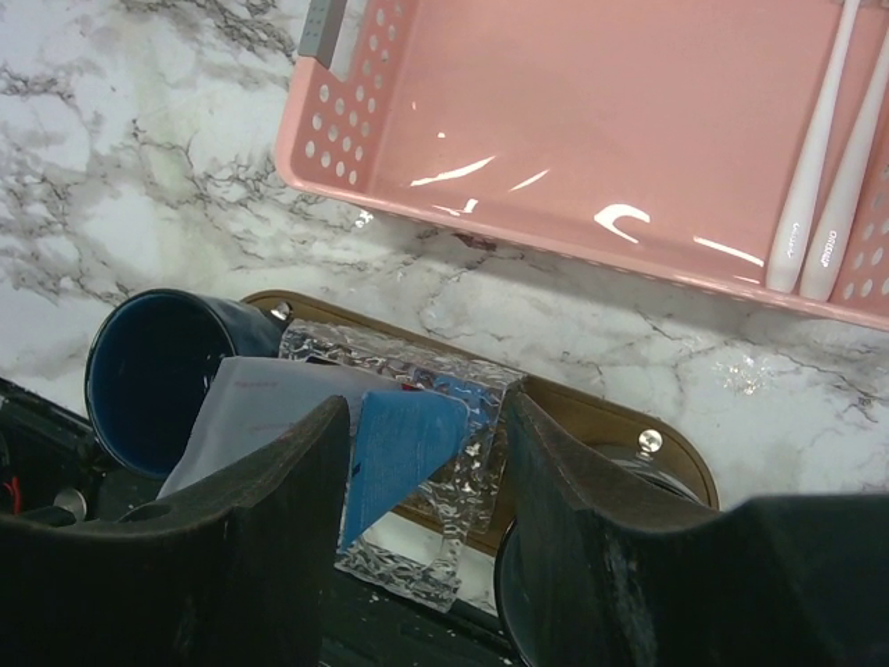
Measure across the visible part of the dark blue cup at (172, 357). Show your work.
Physical size ≈ 9.0 cm
Opposite edges: (99, 438), (224, 300)
Size in the image = √((224 − 99)² + (438 − 300)²) = 186 px
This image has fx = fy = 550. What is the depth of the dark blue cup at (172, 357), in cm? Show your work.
Distance = focal length × physical size ÷ size in the image = 550 × 9.0 ÷ 186 = 26.6 cm
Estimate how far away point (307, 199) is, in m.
0.36
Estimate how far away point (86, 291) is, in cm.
40.3
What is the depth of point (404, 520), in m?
0.34
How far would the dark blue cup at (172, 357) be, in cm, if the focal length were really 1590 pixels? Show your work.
Distance = focal length × physical size ÷ size in the image = 1590 × 9.0 ÷ 186 = 76.9 cm
